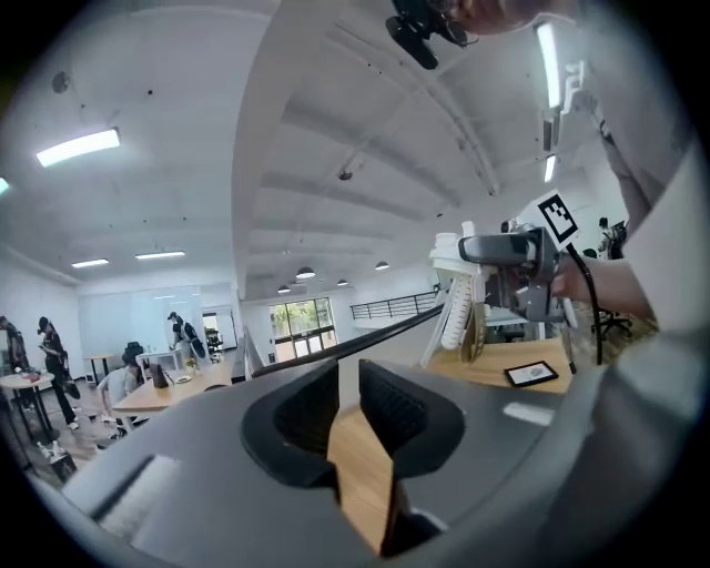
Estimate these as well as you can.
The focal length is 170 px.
Input: What's the camera's distance to pixel (373, 194) in m? Answer in a sentence.
Output: The camera is 4.06 metres from pixel (373, 194).
Input: Given pixel (298, 209) and pixel (432, 145), return the one farther from the camera. Answer in a sentence.
Output: Pixel (298, 209) is further away.
Input: Tell me how far it is between pixel (432, 145) and pixel (358, 192). (in m) Tell me briefly.
Output: 1.97 metres
Input: Do you think pixel (273, 173) or pixel (374, 201) is closer to the camera? Answer in a sentence.
Output: Pixel (273, 173) is in front.
Input: Distance of pixel (373, 194) relative to pixel (298, 209) in m? Tell me briefly.
Output: Around 1.96 metres.
Input: Give me the depth of pixel (358, 192). (in m) Tell me briefly.
Output: 3.87 metres, roughly.
Input: depth of pixel (343, 352)
(in m) Tell me briefly.
Output: About 0.74 metres from the camera.
